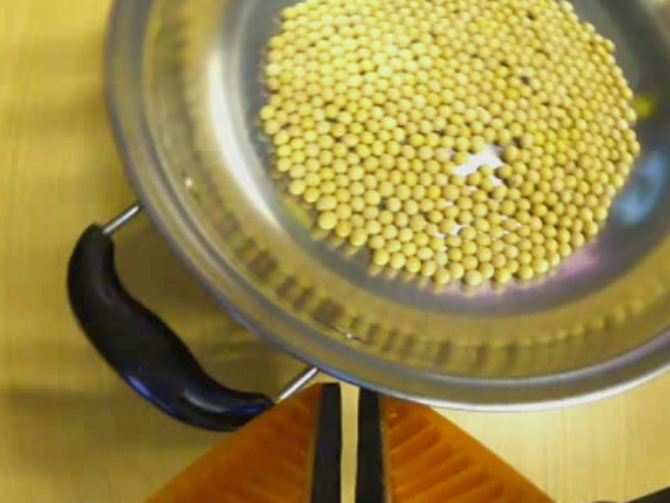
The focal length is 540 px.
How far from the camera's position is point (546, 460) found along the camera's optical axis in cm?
20.7

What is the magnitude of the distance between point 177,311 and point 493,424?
14.2cm

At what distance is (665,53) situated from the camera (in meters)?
0.195

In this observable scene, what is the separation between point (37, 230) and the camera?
8.36 inches

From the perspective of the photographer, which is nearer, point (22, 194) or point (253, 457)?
point (253, 457)

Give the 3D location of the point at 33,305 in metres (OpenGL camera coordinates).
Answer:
(-0.131, -0.033, -0.207)

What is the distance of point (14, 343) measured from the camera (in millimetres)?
203

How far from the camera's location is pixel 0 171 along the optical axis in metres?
0.215

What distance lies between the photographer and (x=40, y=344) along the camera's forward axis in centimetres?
20.5

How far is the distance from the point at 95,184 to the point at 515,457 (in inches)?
9.00

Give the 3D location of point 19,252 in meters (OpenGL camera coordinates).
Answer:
(-0.142, -0.007, -0.210)

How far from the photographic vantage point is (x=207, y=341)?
0.692ft

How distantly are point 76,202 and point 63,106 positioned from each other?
5.6 cm

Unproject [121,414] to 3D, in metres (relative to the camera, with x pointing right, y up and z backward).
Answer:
(-0.088, -0.082, -0.203)

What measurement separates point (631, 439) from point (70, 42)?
0.355m

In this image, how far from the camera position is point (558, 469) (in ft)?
0.678

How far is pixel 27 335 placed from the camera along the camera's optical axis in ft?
0.672

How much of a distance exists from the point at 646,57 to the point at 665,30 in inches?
0.74

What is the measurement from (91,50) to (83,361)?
170 millimetres

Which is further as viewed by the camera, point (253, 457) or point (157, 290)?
point (157, 290)
